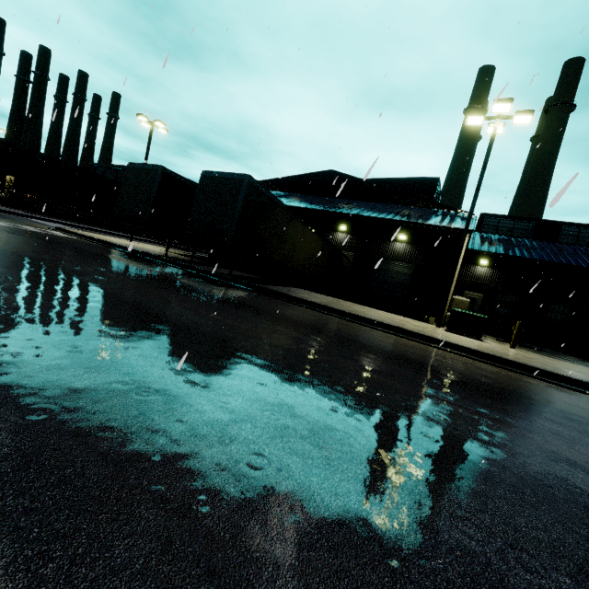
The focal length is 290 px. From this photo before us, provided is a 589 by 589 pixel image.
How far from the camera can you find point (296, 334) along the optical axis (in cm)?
673

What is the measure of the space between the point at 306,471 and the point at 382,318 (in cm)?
1033

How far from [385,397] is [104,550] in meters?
3.55

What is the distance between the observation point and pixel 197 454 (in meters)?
2.15

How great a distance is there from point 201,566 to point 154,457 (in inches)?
32.1

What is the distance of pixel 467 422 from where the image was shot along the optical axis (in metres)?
3.95

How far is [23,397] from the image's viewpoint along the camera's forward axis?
7.60ft

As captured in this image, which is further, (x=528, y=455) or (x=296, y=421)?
(x=528, y=455)

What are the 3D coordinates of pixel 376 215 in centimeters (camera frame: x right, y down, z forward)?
(529, -506, 1892)

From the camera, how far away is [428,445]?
10.1 feet

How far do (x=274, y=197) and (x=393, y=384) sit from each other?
1095 cm

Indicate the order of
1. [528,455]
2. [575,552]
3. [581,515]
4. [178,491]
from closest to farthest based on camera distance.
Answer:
[178,491], [575,552], [581,515], [528,455]

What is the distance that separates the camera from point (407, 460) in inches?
107

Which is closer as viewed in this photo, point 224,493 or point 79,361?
point 224,493

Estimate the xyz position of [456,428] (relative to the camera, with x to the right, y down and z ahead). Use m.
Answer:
(2.02, 1.68, 3.69)

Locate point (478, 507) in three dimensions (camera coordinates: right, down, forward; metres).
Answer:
(1.44, 1.67, 2.30)

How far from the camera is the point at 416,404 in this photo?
164 inches

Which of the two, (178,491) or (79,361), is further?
(79,361)

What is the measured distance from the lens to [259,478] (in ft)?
6.77

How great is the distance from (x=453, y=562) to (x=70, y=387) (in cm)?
313

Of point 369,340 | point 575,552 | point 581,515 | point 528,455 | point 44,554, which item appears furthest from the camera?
point 369,340

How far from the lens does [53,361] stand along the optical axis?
2971 millimetres

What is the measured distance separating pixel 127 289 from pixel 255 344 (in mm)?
4067
